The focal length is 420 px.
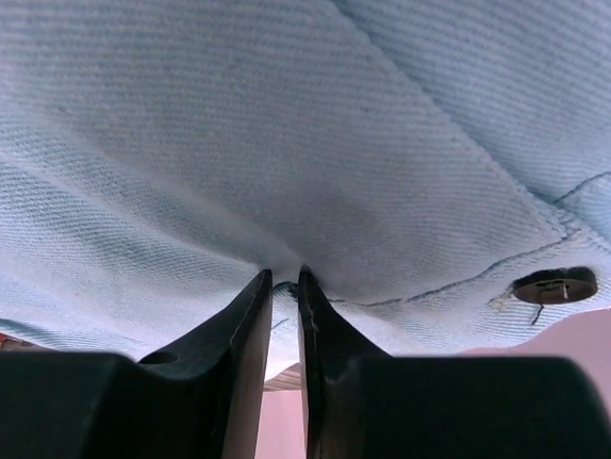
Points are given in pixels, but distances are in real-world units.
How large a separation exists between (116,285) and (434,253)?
0.120 meters

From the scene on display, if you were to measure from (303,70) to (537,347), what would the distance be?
18.9 cm

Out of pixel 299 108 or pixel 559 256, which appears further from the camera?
pixel 559 256

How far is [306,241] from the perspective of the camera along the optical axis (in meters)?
0.123

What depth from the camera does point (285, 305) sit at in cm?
16.0

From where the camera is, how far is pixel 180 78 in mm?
75

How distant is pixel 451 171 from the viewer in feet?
0.296

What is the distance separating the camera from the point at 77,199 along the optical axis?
11.4cm

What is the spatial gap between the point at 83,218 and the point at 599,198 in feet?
0.444

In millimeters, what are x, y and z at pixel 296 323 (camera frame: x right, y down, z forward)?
(-4, 39, 172)

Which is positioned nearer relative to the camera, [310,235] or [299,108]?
[299,108]

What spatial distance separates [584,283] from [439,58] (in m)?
0.086

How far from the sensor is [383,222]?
0.108 meters

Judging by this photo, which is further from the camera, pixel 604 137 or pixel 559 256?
pixel 559 256

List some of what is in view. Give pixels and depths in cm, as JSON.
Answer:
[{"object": "dark button", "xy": [555, 285], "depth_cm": 12.2}]

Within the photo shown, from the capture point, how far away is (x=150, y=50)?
7.1 cm

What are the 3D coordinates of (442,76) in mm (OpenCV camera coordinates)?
(24, -27, 75)

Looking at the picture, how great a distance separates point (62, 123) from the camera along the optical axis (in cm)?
8.6
